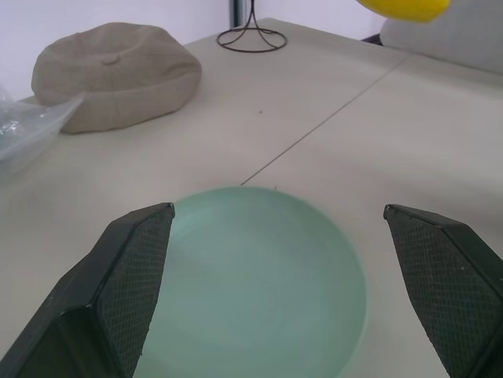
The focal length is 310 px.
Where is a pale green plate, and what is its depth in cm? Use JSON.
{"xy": [259, 284], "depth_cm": 24.6}
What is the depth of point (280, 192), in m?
0.309
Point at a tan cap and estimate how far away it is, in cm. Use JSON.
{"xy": [119, 74], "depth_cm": 43.9}
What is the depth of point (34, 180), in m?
0.353
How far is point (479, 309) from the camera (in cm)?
6.1
